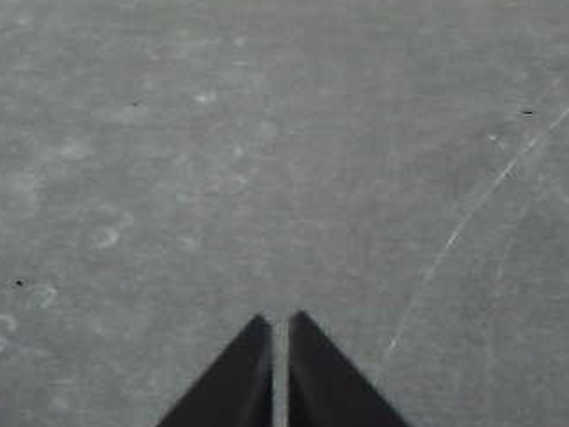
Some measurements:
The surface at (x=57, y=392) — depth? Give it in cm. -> Approximately 28.3 cm.
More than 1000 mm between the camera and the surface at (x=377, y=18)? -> No.
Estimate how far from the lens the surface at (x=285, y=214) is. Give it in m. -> 0.374 m or so.
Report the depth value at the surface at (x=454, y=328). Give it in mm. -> 315 mm or so.
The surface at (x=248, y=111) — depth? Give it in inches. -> Looks like 18.0 in.
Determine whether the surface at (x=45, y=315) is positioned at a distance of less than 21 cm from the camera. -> No.
